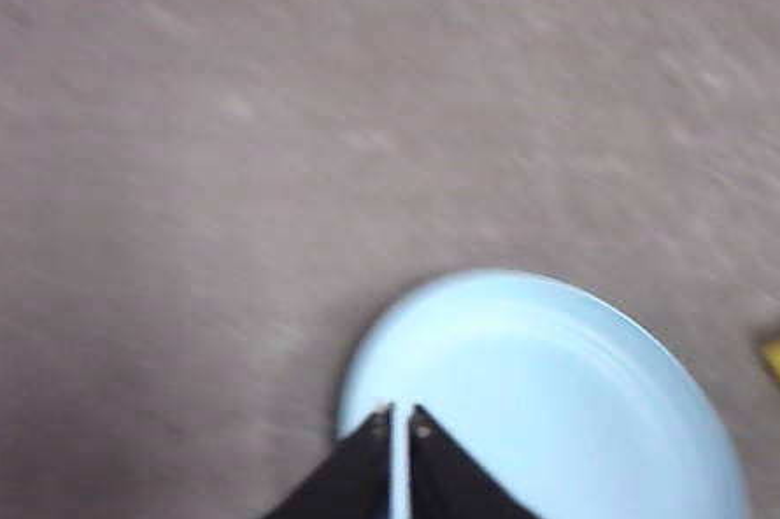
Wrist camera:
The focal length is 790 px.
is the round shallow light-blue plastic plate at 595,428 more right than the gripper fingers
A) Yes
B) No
A)
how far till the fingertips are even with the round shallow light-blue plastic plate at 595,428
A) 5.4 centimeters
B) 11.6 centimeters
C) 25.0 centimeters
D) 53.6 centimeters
C)
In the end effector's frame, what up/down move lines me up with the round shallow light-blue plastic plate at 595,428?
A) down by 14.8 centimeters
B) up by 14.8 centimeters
A)
